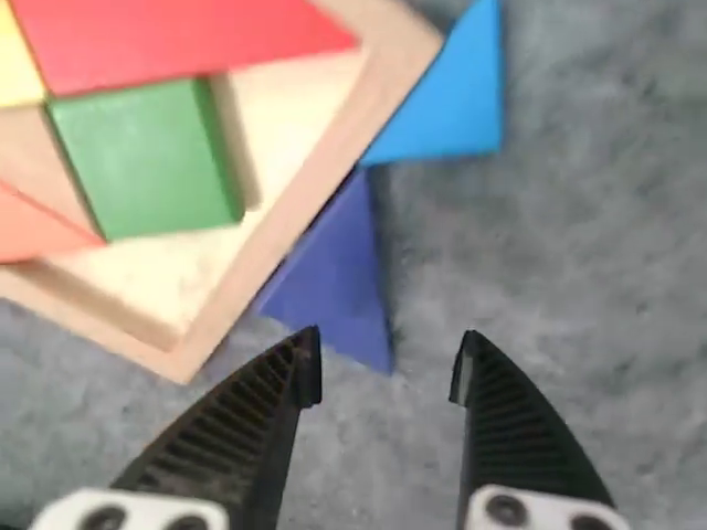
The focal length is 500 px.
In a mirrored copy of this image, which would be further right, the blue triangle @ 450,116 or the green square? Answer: the green square
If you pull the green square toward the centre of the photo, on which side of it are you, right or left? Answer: right
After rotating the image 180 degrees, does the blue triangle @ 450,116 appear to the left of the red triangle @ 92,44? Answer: yes
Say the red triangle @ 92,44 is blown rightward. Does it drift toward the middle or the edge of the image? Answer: the middle
